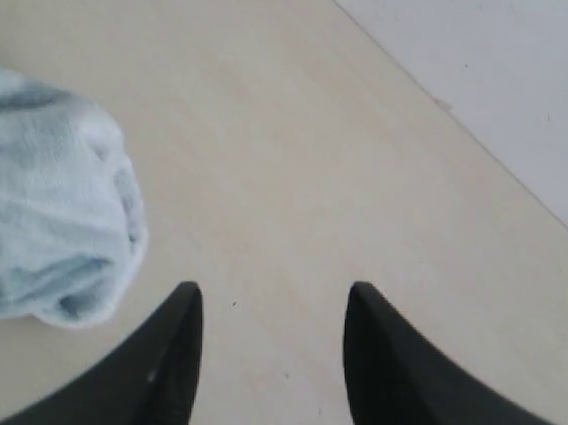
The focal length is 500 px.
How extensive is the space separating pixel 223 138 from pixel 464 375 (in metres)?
0.440

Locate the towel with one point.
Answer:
(40,226)

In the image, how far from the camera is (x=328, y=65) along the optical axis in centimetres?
57.5

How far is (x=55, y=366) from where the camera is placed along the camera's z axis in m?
0.394

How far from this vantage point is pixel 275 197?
1.615 ft

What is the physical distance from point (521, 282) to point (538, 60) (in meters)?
0.221

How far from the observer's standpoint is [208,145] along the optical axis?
49.3 centimetres

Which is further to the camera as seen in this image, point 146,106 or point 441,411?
point 146,106

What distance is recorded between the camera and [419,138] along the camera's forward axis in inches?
22.23

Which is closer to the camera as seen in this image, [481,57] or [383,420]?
[383,420]

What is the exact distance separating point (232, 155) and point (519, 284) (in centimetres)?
32.0

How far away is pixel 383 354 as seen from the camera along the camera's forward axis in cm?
9.3

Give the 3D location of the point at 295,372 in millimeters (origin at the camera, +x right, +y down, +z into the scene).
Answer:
(10, 135, 433)

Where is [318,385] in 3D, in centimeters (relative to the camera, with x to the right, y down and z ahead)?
(2.9, 14.6, 43.4)

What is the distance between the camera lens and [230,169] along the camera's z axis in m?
0.491

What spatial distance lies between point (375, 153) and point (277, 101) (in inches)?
4.79

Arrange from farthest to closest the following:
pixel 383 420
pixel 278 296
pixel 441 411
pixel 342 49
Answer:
pixel 342 49 → pixel 278 296 → pixel 383 420 → pixel 441 411

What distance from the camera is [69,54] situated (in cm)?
48.9
